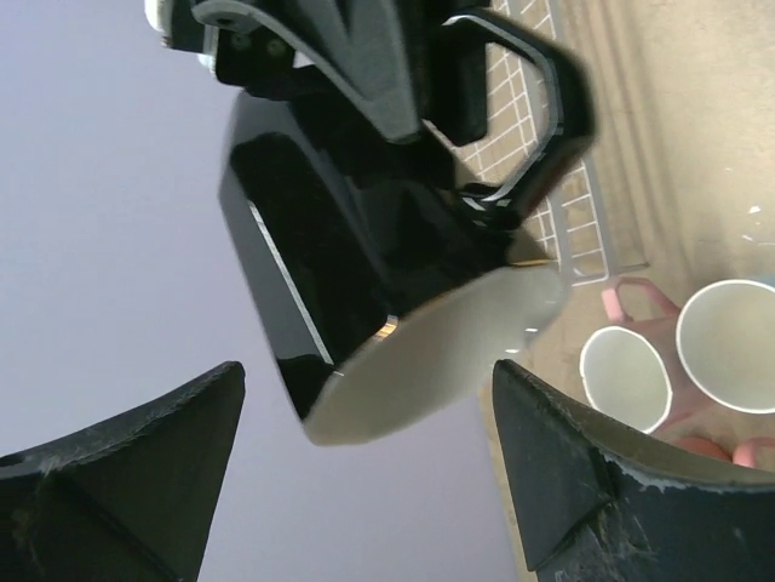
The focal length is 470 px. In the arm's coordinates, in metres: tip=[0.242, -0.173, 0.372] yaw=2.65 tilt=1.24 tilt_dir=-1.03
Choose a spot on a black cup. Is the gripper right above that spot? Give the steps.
Black cup: pixel (394, 279)
Spot straight below the gripper: right of the picture
Gap right in the picture ≈ 0.039 m, after correcting for the viewing angle (in raw pixels, the point is left of the landing spot)
Gap up in the picture ≈ 0.042 m
Picture right, in the arm's axes = (cos(yaw), sin(yaw)) = (cos(2.65), sin(2.65)) = (-0.882, 0.472)
Picture up, in the arm's axes = (-sin(yaw), cos(yaw)) = (-0.472, -0.882)
Move = gap right · picture right + gap up · picture up = 0.039 · (-0.882, 0.472) + 0.042 · (-0.472, -0.882) = (-0.054, -0.019) m
Goal = tip + move = (0.242, -0.173) + (-0.054, -0.019) = (0.188, -0.192) m
Distance to move = √((-0.054)² + (-0.019)²) = 0.057 m
Lined up (within 0.02 m)? 0.057 ≥ 0.02, so no
